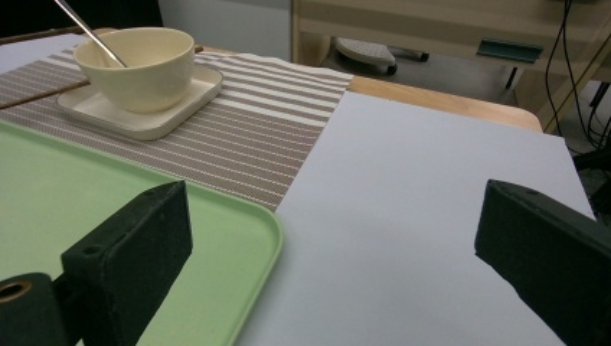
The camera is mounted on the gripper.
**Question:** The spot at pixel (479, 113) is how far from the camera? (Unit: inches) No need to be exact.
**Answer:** It's about 17 inches away.

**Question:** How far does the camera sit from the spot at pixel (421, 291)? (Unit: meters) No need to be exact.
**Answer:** It's roughly 0.21 meters from the lens.

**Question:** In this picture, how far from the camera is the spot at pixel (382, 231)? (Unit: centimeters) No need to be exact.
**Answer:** It's about 25 centimeters away.

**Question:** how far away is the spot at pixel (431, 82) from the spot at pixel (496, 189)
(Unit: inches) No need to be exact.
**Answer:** I get 72 inches.

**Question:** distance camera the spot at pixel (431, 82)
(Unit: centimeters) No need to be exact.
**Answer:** 173 centimeters.

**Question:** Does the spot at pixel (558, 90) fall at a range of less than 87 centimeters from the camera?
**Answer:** no

